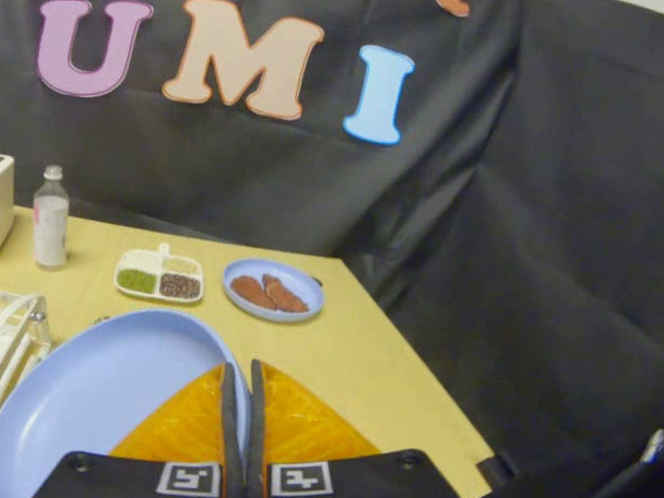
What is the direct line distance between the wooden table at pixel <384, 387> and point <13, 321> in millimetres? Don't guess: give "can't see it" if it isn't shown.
534 mm
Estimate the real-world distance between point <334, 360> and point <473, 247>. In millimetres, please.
662 mm
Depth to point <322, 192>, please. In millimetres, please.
898 mm
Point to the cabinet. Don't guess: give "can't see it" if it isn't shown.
can't see it
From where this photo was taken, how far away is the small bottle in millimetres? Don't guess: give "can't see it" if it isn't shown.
418 mm
